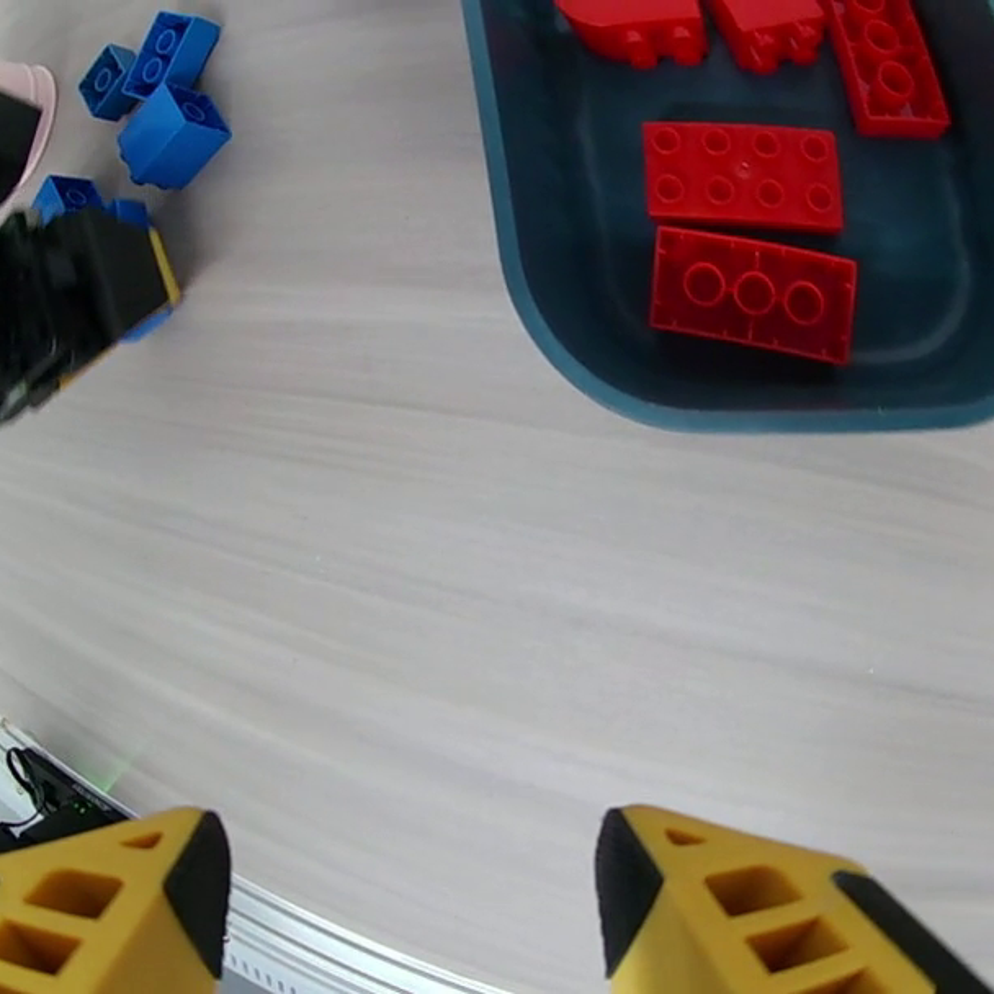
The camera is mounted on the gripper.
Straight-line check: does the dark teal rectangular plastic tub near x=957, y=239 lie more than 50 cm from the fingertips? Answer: No
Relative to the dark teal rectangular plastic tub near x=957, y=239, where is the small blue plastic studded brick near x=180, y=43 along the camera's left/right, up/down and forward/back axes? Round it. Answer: 29 cm to the left; 13 cm up; 9 cm forward
